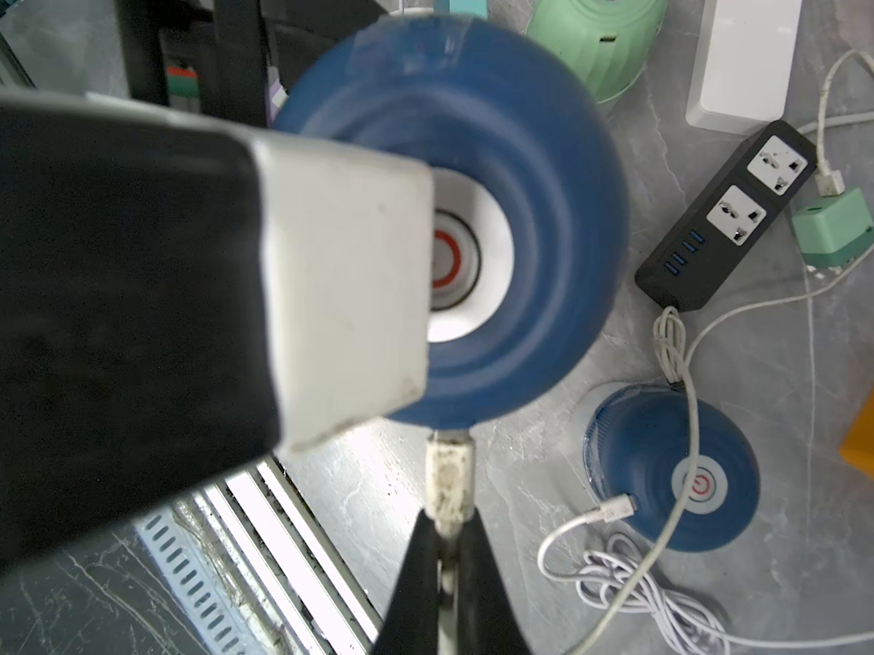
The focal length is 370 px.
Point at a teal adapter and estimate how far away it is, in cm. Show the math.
Location: (833, 227)
Edges: (822, 197), (846, 262)
Size in pixels = √((846 − 822)² + (262 − 197)²) = 69 px
True size ≈ 5.1 cm
Depth = focal length × true size ÷ size in pixels = 370 × 5.1 ÷ 69 = 27.3 cm
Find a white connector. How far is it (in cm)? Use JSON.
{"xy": [616, 508], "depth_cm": 20.6}
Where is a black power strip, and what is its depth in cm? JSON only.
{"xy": [726, 215], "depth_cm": 28.9}
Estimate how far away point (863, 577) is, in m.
0.294
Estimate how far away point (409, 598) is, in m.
0.069
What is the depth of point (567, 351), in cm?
7.7
